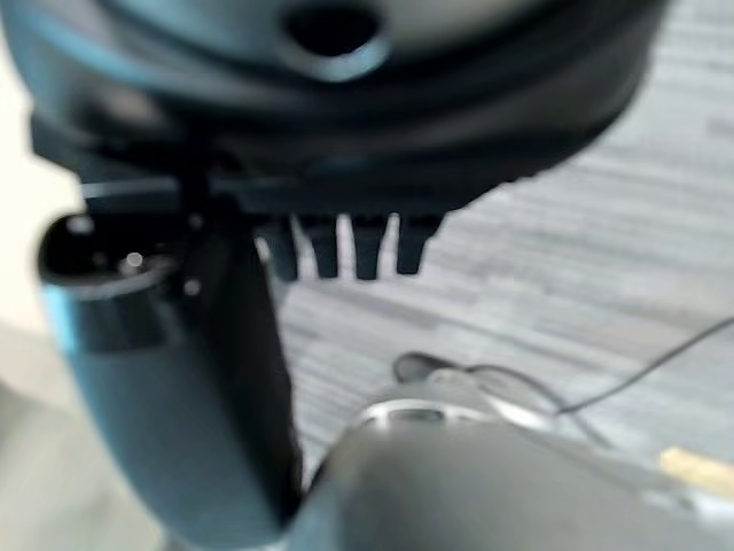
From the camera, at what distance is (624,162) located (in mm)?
520

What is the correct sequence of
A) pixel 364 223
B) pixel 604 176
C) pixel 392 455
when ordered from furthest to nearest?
pixel 604 176 > pixel 364 223 > pixel 392 455

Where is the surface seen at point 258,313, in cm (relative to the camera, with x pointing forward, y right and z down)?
(6.3, -2.0, 0.5)

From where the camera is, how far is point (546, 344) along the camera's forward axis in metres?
0.571

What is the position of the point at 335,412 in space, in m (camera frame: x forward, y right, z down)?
(0.684, -0.061, 0.248)

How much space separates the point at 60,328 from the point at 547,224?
615 mm

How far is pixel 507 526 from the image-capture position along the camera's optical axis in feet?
0.200

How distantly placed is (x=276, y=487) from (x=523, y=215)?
584 millimetres

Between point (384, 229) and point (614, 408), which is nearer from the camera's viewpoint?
point (384, 229)

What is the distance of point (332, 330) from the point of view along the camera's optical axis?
27.02 inches

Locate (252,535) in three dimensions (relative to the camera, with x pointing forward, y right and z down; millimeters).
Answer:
(73, -24, 52)

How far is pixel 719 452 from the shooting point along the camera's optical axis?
0.514 meters

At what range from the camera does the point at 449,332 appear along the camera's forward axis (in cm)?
61.6

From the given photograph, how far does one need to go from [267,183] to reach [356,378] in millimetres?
650

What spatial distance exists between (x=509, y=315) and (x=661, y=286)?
0.717 feet

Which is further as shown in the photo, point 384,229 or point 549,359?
point 549,359

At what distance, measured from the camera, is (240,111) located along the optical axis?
0.044 meters

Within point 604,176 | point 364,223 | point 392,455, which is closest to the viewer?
point 392,455

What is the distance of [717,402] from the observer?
0.512 meters

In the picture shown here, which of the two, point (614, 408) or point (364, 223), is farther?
point (614, 408)

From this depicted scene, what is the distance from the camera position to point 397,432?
0.268 feet

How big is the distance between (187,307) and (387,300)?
603mm
